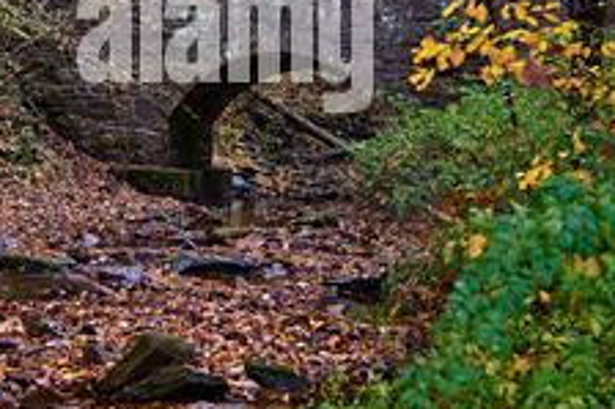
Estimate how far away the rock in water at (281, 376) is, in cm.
620.7
